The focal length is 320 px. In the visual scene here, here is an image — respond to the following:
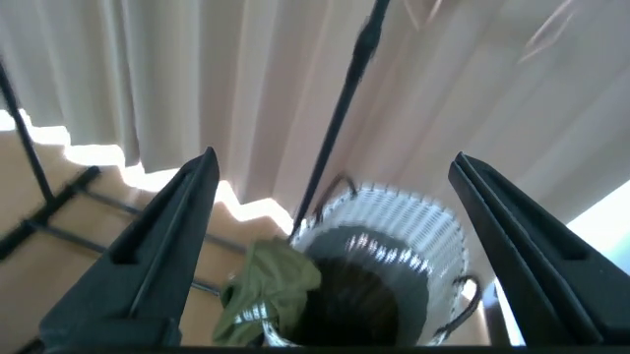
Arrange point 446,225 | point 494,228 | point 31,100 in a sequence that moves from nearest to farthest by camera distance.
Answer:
point 494,228
point 446,225
point 31,100

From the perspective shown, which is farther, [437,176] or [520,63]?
[437,176]

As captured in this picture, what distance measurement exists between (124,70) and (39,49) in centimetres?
22.0

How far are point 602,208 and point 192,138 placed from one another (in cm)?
111.7

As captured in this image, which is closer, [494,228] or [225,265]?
[494,228]

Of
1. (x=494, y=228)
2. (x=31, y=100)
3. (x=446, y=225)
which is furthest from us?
(x=31, y=100)

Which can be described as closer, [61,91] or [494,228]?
[494,228]

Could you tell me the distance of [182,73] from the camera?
83.0 centimetres

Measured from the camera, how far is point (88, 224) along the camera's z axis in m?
0.91

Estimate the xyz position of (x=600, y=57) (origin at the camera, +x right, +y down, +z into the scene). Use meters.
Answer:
(0.654, -0.273, 0.720)

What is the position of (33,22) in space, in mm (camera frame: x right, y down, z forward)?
(-686, -382, 777)

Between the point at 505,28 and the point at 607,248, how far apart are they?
23.88 inches

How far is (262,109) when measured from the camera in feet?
2.92

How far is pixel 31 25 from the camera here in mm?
789

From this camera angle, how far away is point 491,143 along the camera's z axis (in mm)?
924

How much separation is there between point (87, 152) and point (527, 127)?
134.6 centimetres

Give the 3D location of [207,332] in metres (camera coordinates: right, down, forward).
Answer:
(-0.270, 0.396, 0.809)

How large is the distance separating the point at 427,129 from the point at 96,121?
984 mm

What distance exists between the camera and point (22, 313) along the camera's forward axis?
0.74m

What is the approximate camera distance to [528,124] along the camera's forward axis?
87.0 cm

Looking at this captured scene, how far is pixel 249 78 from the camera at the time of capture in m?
0.83

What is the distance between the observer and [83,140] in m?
1.02

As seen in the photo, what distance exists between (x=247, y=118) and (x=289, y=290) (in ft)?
1.88
